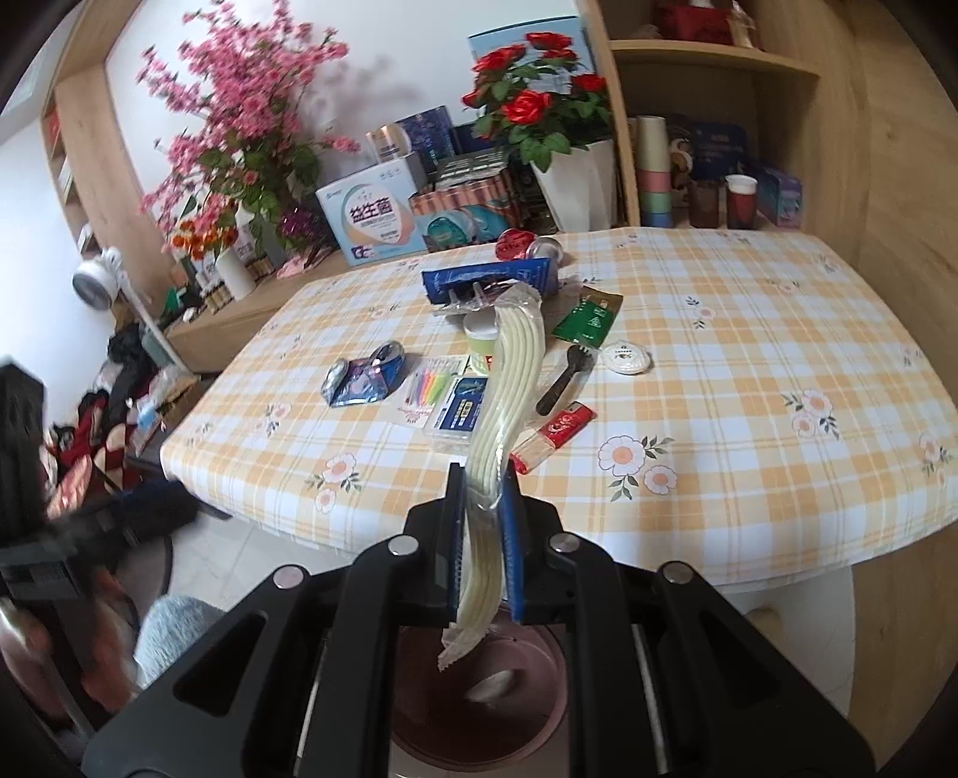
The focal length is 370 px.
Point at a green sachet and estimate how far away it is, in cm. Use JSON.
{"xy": [590, 321], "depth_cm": 40.1}
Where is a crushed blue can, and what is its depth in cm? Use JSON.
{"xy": [363, 377], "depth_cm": 43.8}
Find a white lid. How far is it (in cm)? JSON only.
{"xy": [626, 358], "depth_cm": 34.0}
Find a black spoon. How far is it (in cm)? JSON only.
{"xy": [563, 377], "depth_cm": 33.6}
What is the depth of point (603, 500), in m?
0.258
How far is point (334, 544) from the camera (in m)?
0.305
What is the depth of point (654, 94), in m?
0.617
